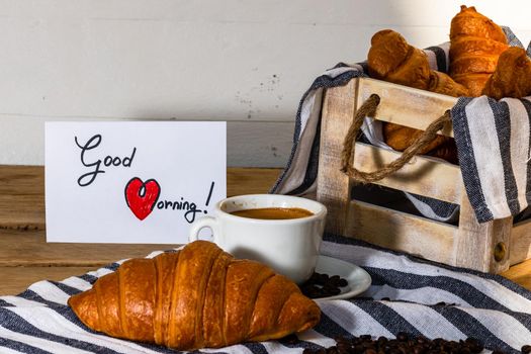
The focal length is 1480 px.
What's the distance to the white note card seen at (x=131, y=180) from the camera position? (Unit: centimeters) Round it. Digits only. 113
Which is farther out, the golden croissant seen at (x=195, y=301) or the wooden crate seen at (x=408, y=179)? wooden crate
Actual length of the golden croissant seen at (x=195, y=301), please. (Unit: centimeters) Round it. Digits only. 16
